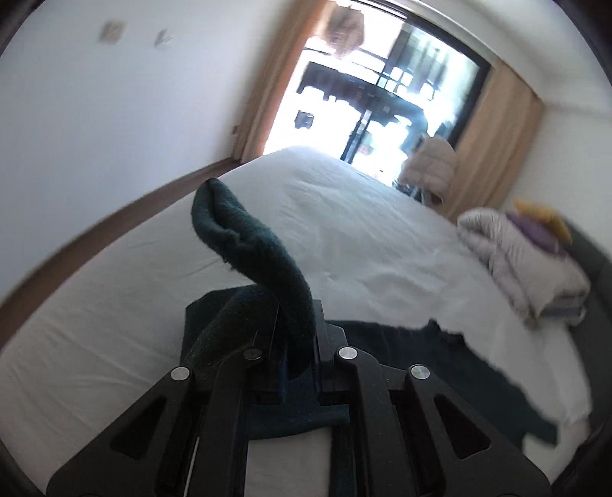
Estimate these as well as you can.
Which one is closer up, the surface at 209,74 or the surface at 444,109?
the surface at 209,74
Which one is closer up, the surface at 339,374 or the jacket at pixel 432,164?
the surface at 339,374
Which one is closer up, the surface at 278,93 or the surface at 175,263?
the surface at 175,263
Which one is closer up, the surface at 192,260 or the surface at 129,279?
the surface at 129,279
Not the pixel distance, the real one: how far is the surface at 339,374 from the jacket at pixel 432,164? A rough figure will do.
2072 millimetres
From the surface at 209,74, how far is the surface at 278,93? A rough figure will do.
763 millimetres
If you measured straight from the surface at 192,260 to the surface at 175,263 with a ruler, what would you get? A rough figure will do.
20 millimetres
